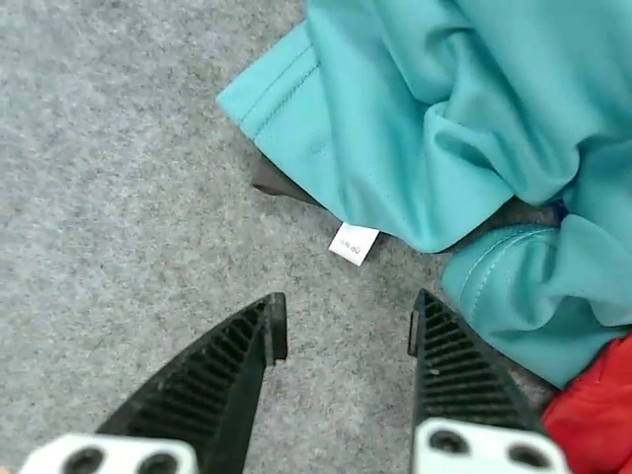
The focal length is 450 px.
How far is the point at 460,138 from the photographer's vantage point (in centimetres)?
13.1

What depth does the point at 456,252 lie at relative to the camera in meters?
0.167

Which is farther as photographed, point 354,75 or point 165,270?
point 165,270

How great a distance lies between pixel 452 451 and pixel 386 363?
0.099 metres

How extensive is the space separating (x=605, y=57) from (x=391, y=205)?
64 mm

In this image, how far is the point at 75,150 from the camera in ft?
0.579

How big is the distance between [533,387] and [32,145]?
0.215 meters

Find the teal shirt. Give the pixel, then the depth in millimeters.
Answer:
(444, 118), 130 millimeters

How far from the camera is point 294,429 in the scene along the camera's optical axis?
6.92 inches

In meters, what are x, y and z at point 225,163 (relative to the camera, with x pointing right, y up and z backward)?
(-0.031, 0.027, -0.173)

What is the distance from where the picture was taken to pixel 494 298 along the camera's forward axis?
15.2 cm

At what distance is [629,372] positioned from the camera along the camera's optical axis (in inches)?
5.96

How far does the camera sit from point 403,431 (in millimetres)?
174

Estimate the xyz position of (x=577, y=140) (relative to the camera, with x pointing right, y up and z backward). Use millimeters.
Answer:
(74, 25, -123)

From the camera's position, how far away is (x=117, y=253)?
0.582ft

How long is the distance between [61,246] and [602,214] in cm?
18.9

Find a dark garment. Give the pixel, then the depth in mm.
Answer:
[280, 183], 159 mm

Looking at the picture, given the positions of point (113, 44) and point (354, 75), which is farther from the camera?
point (113, 44)

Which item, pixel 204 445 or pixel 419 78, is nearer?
pixel 204 445
